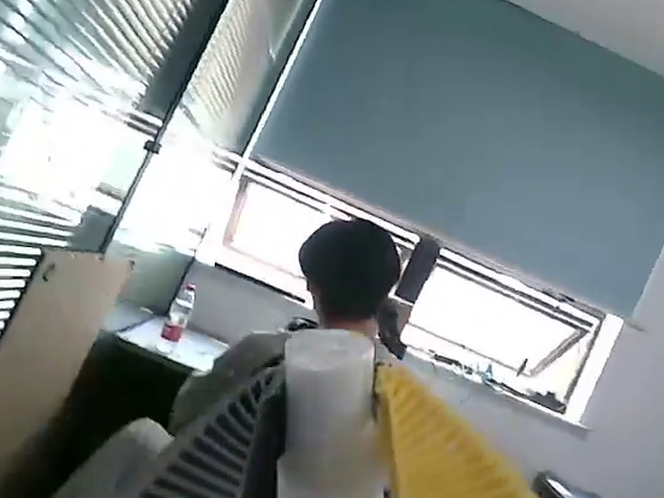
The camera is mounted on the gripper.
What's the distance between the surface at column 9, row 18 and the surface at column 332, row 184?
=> About 1.58 metres.
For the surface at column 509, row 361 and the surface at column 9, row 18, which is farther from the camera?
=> The surface at column 509, row 361.
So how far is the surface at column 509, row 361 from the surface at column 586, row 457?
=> About 0.52 metres.
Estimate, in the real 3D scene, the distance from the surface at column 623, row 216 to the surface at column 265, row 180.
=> About 1.48 metres.
